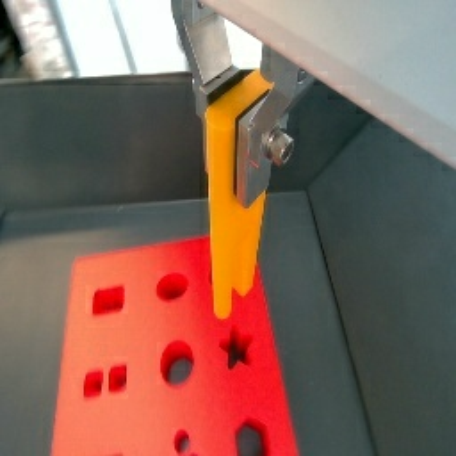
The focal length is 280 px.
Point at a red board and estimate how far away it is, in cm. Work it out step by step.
Location: (139, 321)
Opposite edges: (65, 347), (273, 347)
Apparent size = 273 - 65 = 208 px
Physical size ≈ 22.8 cm
Depth = focal length · physical size / apparent size = 280 · 22.8 / 208 = 30.7 cm
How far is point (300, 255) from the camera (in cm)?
41.6
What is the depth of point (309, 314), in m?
0.38
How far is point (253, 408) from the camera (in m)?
0.28
